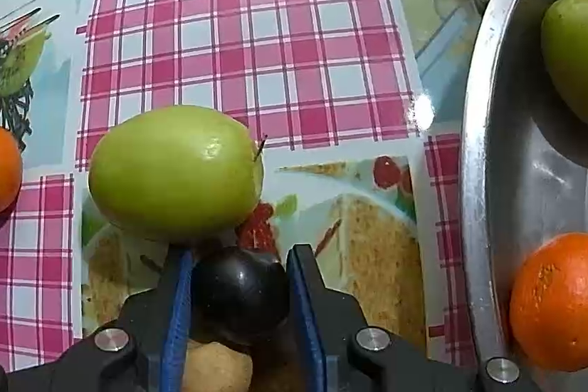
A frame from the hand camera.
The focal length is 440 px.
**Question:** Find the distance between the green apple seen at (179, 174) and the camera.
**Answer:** 10.9 centimetres from the camera.

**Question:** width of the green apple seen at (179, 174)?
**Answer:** roughly 4.9 centimetres

